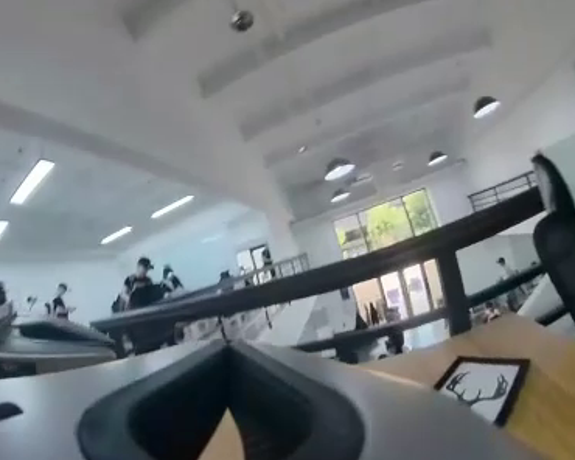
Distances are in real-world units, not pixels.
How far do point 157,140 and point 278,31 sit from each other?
2193 millimetres

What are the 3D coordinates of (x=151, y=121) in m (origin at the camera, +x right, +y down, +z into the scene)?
(-1.214, -1.020, 1.789)

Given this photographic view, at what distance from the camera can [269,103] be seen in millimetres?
3736

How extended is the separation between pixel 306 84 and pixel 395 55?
1720mm

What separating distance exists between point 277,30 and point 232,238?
4.186 m

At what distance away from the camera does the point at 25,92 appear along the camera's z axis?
64.9 cm

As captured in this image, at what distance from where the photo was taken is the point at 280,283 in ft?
2.461

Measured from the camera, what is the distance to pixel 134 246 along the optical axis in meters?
5.203

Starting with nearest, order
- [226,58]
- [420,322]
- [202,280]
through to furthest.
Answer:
[420,322] < [226,58] < [202,280]

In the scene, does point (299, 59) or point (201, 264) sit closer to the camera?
point (299, 59)

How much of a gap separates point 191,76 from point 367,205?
16.067ft

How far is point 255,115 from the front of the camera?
3.927 meters

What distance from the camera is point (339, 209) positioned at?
6018 millimetres

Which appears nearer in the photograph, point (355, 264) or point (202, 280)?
point (355, 264)

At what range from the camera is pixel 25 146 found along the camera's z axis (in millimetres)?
1861

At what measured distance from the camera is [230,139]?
12.107 feet

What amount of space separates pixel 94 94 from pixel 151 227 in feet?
15.437

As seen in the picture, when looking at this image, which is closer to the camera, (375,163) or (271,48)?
(271,48)

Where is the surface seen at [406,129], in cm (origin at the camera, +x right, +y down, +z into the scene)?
(287.0, -229.3, 521.8)

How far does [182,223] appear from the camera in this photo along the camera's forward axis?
544.8cm

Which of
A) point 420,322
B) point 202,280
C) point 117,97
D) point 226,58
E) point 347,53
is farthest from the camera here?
point 202,280

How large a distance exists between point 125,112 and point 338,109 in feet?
12.797

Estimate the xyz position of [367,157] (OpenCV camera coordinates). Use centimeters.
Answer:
(199.6, -173.7, 567.6)
